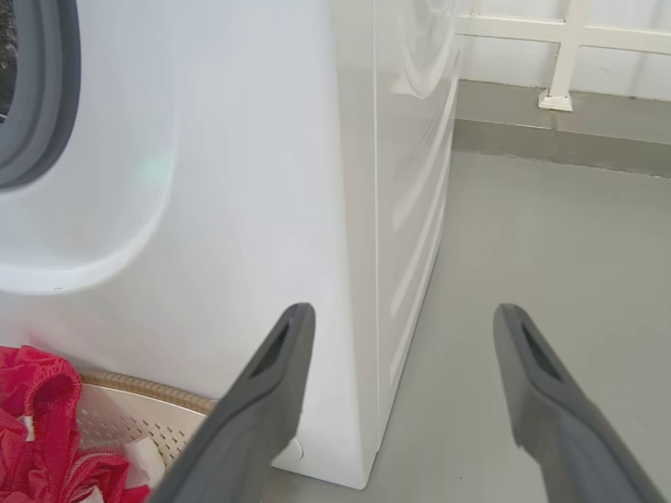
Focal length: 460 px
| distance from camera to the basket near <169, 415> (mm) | 407 |
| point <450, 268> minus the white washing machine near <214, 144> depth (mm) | 487 |
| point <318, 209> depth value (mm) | 230 |
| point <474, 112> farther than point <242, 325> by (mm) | 704 |
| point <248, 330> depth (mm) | 315 |
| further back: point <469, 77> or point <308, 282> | point <469, 77> |
